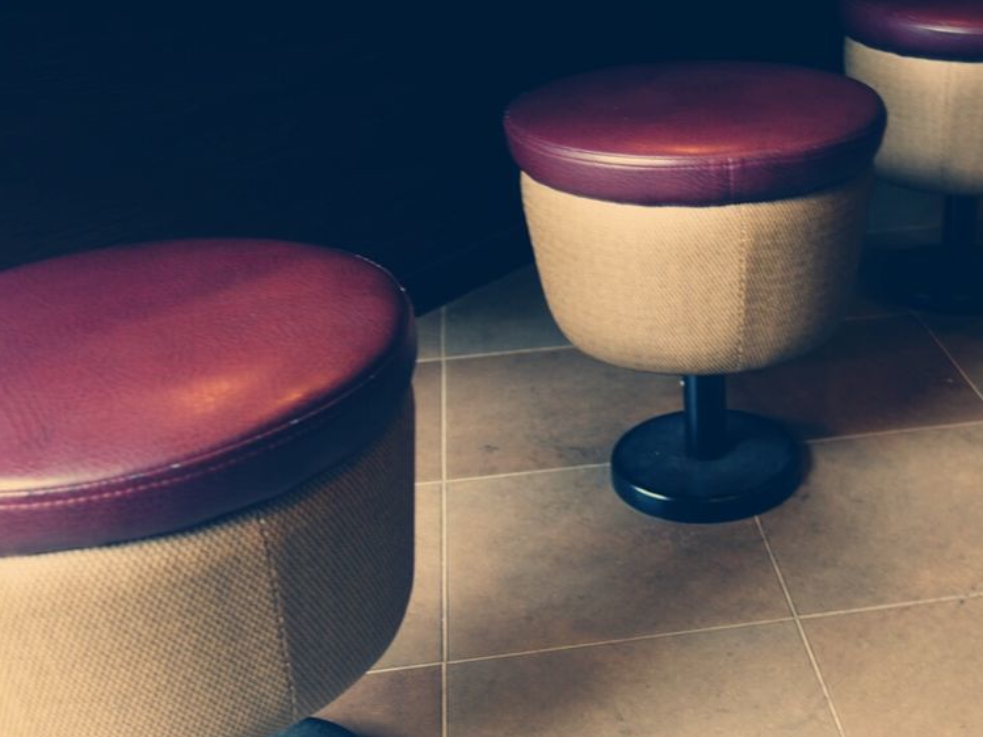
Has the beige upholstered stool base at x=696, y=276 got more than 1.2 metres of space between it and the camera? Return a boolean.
True
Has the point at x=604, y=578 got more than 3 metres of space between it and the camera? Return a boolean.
False
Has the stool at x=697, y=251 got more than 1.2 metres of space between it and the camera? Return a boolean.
True
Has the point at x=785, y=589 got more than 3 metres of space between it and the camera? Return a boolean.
False
